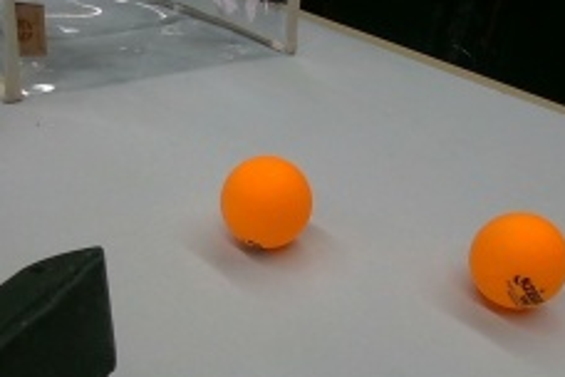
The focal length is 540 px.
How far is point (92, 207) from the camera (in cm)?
25.3
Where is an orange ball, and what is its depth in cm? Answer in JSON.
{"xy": [521, 251], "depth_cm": 20.8}
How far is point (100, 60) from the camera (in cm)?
41.1
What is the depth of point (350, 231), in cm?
26.4
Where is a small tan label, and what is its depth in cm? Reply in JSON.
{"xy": [28, 11], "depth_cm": 31.6}
